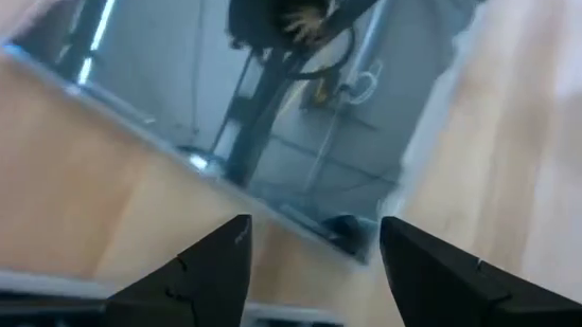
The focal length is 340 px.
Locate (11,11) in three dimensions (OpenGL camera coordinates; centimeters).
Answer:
(-8.4, 4.6, -10.3)

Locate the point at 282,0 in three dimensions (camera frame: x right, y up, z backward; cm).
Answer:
(-0.4, 6.7, -14.3)

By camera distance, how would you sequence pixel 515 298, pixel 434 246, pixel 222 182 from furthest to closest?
pixel 222 182 → pixel 434 246 → pixel 515 298

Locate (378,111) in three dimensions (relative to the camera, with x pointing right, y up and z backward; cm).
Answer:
(4.0, 2.4, -15.9)

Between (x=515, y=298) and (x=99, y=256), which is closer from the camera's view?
(x=515, y=298)

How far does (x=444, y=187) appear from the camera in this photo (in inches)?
6.85

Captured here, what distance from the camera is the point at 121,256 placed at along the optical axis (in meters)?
0.109

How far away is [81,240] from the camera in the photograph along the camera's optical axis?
104 millimetres

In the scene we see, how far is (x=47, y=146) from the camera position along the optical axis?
4.06 inches

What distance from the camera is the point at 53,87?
4.15 inches

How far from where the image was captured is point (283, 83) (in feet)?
0.457

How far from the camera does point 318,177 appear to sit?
0.145 m

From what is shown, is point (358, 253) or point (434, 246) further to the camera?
point (358, 253)

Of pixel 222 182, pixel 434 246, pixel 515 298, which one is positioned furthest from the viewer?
pixel 222 182

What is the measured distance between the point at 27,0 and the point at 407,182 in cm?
16.0

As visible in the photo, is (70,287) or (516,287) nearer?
(516,287)

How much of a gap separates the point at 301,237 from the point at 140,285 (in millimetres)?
83

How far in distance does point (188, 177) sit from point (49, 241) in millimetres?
45

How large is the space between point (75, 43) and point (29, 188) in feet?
0.157

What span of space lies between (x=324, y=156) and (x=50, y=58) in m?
0.103

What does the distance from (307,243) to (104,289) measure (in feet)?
0.244

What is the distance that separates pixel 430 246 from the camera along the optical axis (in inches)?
3.25

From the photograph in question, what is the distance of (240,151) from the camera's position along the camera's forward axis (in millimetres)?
128
